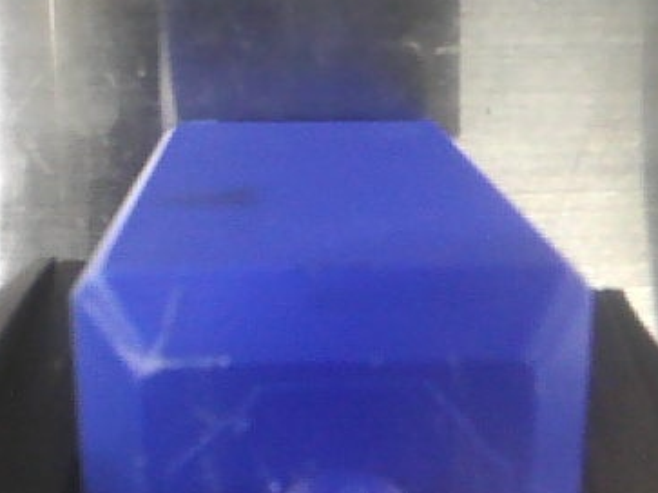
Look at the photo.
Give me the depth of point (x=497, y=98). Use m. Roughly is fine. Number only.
0.14

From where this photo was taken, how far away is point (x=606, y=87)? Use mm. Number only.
141

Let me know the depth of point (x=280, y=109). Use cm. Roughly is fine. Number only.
14

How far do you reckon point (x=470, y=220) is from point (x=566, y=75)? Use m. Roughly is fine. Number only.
0.06

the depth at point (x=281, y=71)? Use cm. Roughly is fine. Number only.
14

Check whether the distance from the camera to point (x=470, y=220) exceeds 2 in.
yes

